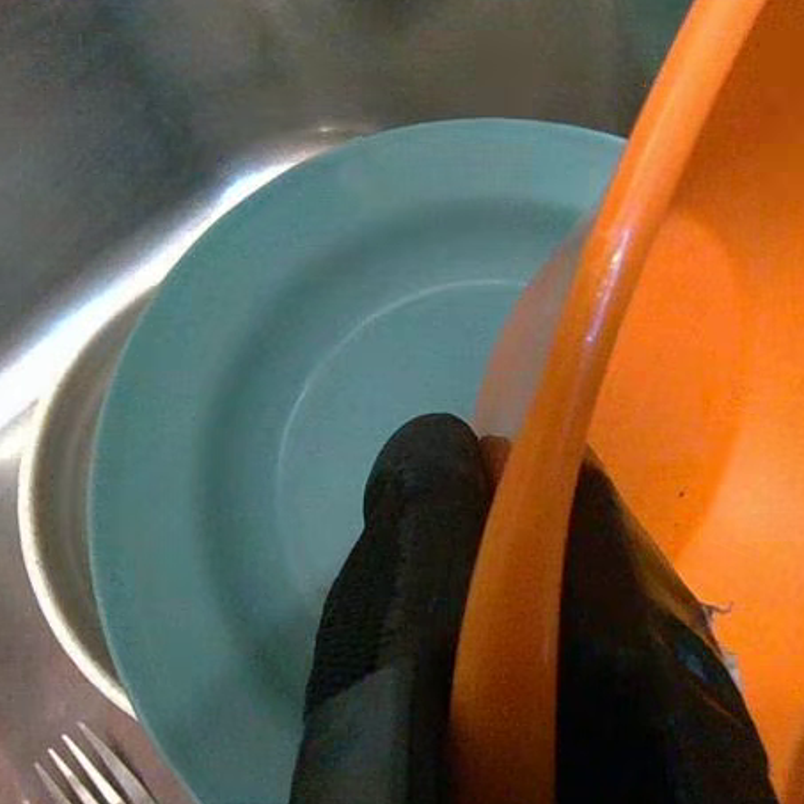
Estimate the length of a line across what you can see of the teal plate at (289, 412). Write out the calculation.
True size ≈ 19.5 cm
Endpoints: (135, 707), (442, 122)
Size in pixels = √((442 - 135)² + (707 - 122)²) = 661 px
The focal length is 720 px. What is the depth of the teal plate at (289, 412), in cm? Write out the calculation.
Distance = focal length · true size / size in pixels = 720 · 19.5 / 661 = 21.2 cm
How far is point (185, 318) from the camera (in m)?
0.20
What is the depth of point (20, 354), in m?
0.30
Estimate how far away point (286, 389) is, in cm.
21.5
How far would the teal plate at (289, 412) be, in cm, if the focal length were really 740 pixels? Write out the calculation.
Distance = focal length · true size / size in pixels = 740 · 19.5 / 661 = 21.8 cm
